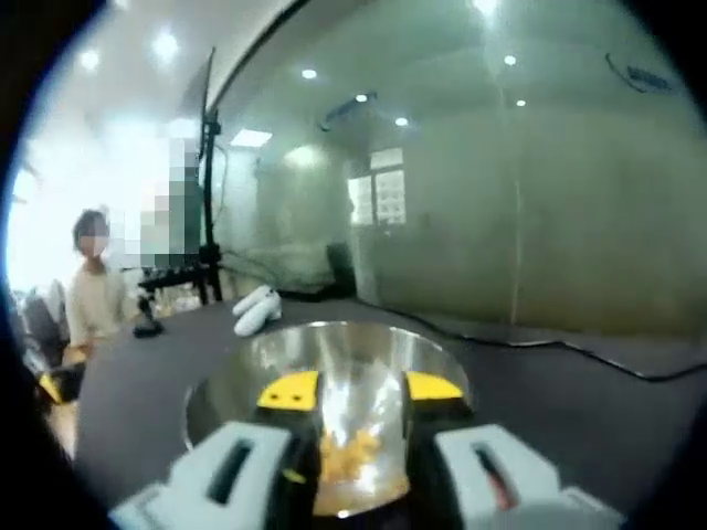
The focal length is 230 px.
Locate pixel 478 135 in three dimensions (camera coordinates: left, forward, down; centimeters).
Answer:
(-21.3, 34.2, -24.6)

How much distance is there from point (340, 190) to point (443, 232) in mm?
312

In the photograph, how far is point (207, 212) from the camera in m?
0.701

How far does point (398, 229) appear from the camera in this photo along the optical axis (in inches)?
20.38

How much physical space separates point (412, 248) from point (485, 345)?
0.261 meters

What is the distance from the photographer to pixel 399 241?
1.715ft

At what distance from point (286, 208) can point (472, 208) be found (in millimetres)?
646

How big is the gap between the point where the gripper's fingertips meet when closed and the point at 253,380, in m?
0.125

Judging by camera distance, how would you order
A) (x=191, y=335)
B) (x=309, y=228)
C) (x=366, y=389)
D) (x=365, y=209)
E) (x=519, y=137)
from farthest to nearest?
1. (x=309, y=228)
2. (x=365, y=209)
3. (x=191, y=335)
4. (x=519, y=137)
5. (x=366, y=389)

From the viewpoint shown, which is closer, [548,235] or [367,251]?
[548,235]

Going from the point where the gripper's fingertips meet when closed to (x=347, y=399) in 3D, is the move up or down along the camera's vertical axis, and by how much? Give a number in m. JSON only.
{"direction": "down", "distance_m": 0.063}

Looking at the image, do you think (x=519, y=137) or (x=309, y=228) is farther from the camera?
(x=309, y=228)

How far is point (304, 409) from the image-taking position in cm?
7.3

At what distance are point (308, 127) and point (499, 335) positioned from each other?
2.523 ft

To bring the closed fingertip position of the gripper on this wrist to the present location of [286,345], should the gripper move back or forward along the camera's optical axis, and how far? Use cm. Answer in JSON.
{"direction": "forward", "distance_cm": 8.9}

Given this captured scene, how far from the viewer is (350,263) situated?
648 millimetres

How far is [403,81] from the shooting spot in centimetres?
40.5

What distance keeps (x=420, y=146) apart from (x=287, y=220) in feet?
1.827

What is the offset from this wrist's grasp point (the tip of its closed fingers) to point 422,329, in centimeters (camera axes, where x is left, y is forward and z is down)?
(-9.6, 27.9, 5.8)

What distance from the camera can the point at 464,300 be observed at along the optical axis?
17.27 inches

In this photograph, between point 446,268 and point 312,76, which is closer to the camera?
point 446,268

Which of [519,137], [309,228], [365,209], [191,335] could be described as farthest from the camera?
[309,228]

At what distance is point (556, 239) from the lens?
0.290 m

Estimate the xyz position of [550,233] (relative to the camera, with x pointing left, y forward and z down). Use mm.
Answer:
(-314, 295, -58)

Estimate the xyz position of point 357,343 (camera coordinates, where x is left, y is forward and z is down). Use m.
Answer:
(0.007, 0.222, 0.075)

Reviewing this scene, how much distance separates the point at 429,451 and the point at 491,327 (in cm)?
38.4

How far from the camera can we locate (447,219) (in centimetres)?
43.0
